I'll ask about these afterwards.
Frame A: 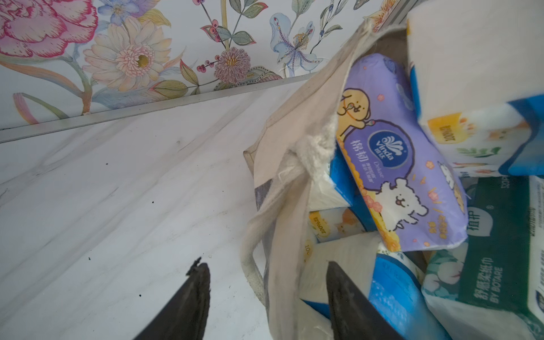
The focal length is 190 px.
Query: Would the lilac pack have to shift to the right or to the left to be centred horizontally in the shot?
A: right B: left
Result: B
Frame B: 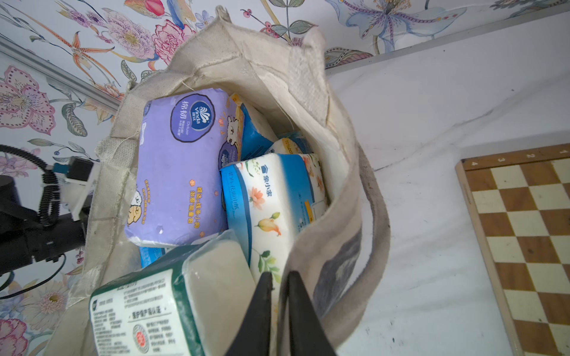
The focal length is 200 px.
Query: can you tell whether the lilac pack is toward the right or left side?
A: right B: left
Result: B
